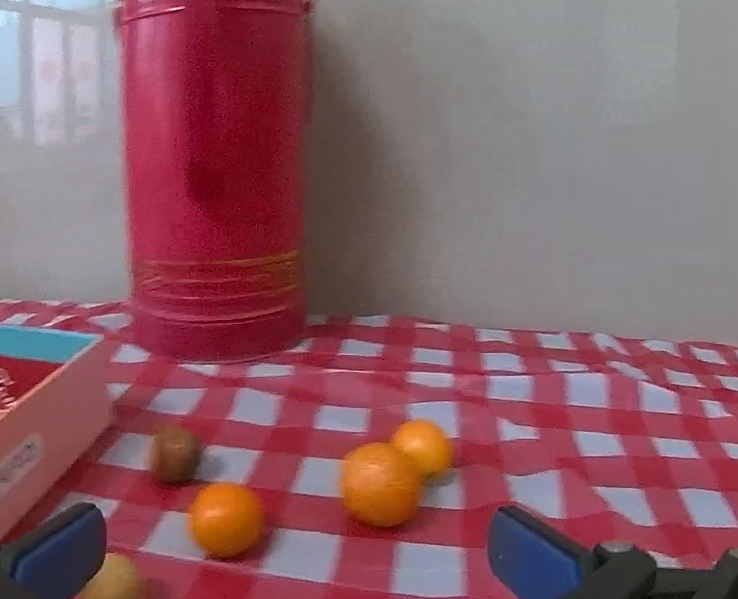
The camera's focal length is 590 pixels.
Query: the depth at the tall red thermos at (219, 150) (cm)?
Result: About 37.3 centimetres.
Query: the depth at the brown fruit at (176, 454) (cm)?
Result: About 27.0 centimetres.
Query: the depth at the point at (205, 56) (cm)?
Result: About 33.4 centimetres.
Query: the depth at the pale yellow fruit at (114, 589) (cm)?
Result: About 18.0 centimetres.
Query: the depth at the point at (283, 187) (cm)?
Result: About 42.5 centimetres.
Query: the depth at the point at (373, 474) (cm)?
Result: About 24.8 centimetres.
